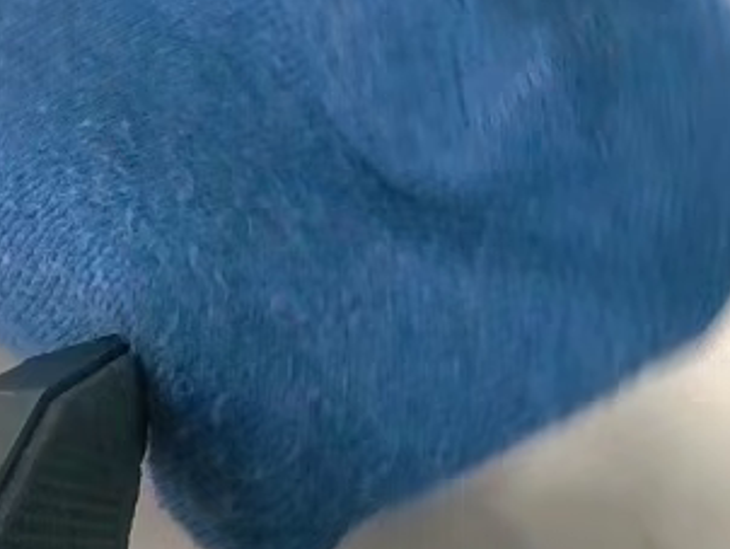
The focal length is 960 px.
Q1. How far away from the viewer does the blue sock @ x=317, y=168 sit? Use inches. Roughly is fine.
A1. Approximately 4 inches

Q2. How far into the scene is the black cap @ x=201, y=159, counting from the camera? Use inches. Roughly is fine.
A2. Not visible

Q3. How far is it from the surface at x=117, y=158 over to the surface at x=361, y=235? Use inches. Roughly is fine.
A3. Approximately 1 inch

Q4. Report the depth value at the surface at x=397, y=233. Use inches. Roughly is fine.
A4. Approximately 4 inches

